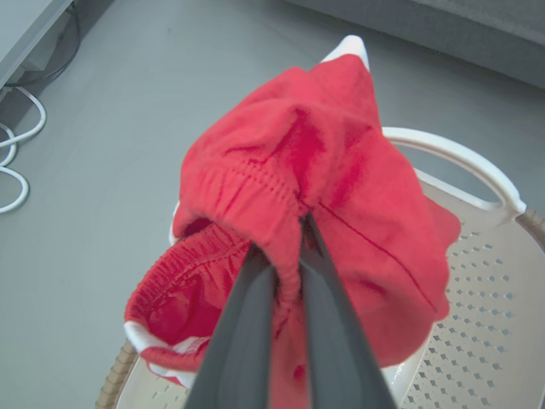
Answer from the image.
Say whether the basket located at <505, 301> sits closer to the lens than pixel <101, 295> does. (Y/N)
Y

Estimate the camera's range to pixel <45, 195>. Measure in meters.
0.406m

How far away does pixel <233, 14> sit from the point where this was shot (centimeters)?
43.2cm

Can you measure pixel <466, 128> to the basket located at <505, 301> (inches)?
9.4in

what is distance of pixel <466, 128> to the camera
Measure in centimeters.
32.6cm

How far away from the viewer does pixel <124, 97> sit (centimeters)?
42.5cm

